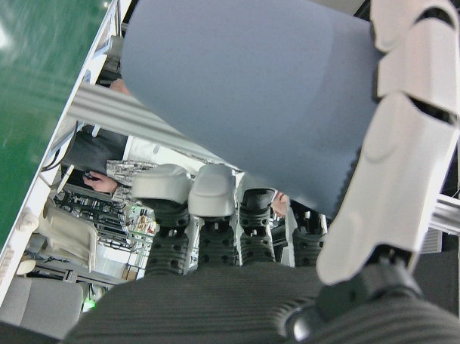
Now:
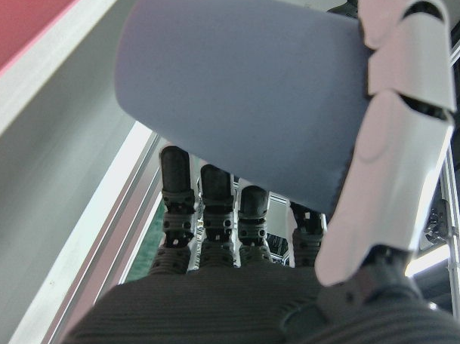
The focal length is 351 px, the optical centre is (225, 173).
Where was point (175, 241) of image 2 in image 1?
moved
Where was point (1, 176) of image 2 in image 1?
out of view
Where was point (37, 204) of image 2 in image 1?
out of view
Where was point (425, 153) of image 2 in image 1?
moved
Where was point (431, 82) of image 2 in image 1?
moved
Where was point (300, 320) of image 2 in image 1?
on the gripper
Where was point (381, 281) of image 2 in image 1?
on the gripper
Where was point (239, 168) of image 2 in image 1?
moved
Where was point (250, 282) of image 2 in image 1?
on the gripper
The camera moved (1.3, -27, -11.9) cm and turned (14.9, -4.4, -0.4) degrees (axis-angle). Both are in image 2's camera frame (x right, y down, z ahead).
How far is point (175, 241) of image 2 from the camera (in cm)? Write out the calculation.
Match in image 1: it moved, so can't triangulate
Estimated depth ≈ 17.5 cm
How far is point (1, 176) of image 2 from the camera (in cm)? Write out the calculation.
Match in image 1: out of view, so can't triangulate
Estimated depth ≈ 43.0 cm
